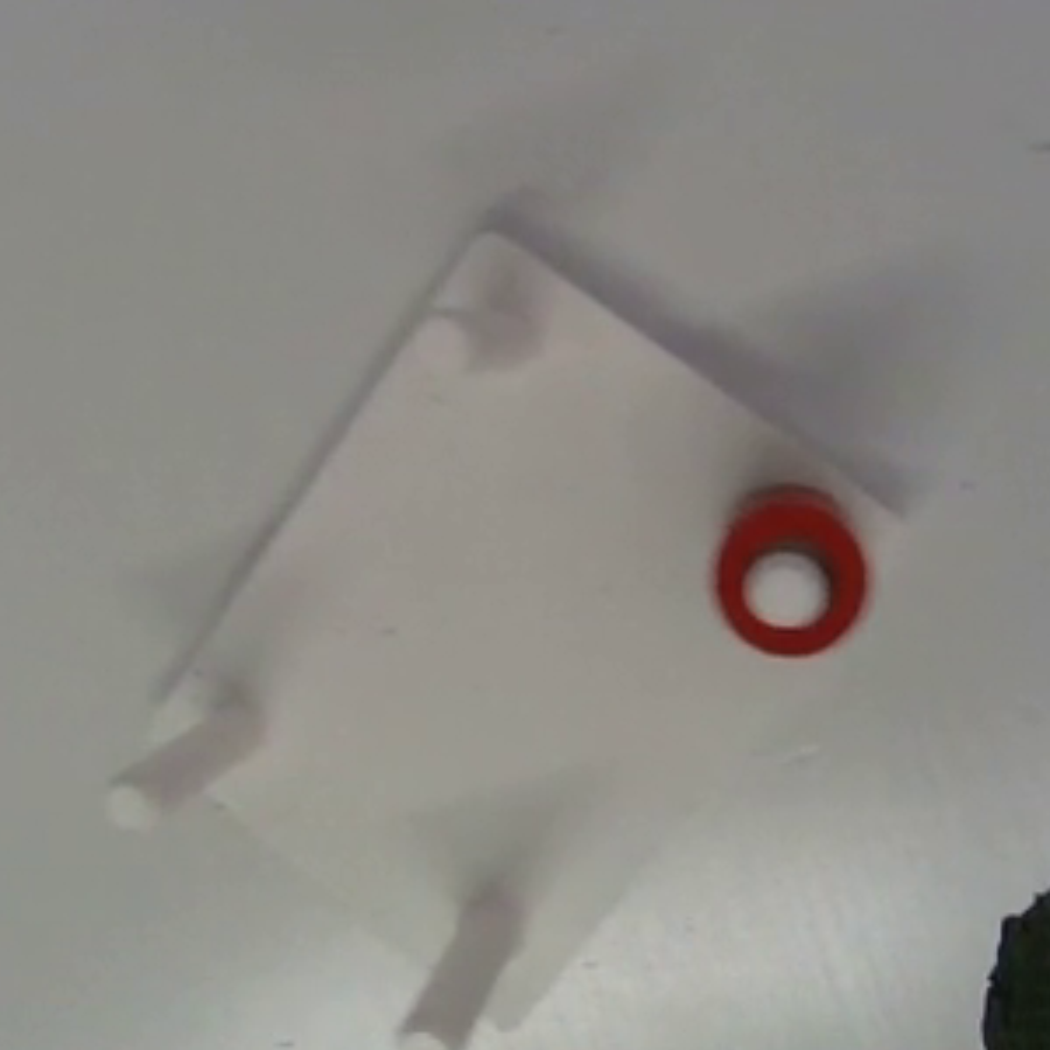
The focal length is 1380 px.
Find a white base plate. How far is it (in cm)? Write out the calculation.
Pixel: (484, 656)
Edge pixels: (341, 902), (705, 380)
Span in the image = sqrt((705 - 341)^2 + (902 - 380)^2) = 636 px
True span ≈ 15.8 cm
Distance = focal length * true span / span in the image = 1380 * 15.8 / 636 = 34.3 cm
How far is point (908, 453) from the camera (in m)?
0.310
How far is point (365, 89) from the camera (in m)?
0.333
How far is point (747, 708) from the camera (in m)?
0.318
